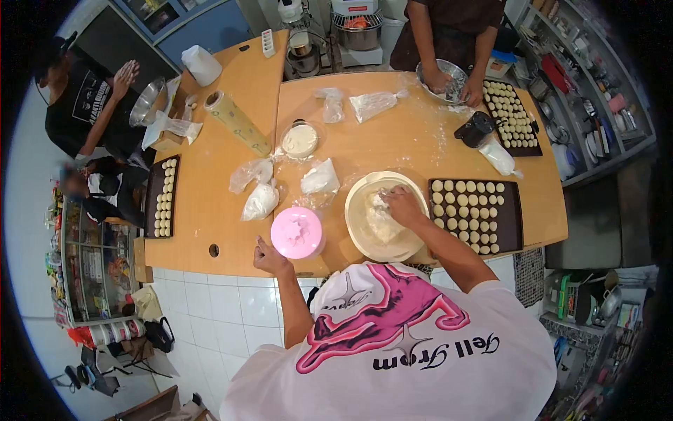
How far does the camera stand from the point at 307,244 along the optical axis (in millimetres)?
469

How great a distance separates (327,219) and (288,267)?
8.03 inches

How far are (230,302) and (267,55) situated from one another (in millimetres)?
1568

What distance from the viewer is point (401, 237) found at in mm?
596

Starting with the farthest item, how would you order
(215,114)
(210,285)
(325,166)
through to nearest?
(210,285), (325,166), (215,114)

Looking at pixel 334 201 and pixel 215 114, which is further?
pixel 334 201

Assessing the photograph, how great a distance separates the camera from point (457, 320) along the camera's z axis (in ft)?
0.69

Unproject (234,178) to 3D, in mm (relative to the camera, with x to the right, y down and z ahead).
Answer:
(-338, -110, 650)

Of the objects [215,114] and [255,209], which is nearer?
[215,114]

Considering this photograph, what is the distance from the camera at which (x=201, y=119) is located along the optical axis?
2.533ft

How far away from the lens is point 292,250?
0.47m

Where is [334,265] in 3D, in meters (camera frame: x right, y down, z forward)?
(-0.007, 0.154, 0.606)

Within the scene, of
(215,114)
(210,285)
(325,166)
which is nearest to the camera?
(215,114)

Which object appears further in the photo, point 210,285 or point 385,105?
point 210,285

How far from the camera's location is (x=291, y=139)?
65.1 centimetres

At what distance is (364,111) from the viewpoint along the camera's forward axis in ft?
2.17

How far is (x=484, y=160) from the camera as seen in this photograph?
1.969 feet

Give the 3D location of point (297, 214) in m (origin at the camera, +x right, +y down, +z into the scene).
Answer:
(-0.089, 0.005, 0.483)

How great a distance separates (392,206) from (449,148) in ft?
1.04

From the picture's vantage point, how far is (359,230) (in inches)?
24.19

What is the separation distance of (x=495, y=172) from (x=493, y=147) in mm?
87

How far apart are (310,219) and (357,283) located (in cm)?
17.9

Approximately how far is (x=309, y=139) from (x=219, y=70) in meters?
0.69
